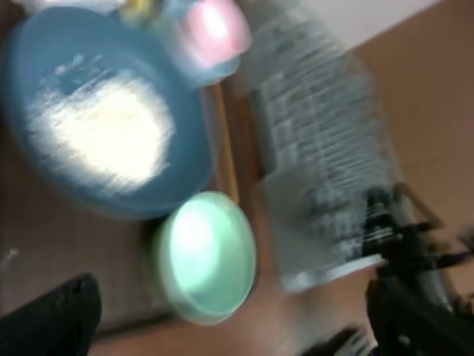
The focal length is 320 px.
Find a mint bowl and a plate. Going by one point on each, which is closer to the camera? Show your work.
Mint bowl: pixel (206, 254), depth ≈ 36.6 cm
Plate: pixel (24, 59), depth ≈ 24.8 cm
Comparison: 24.8 < 36.6
Closer to the camera: plate
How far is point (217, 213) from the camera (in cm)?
36.8
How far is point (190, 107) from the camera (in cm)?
37.3
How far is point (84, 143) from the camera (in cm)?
29.0
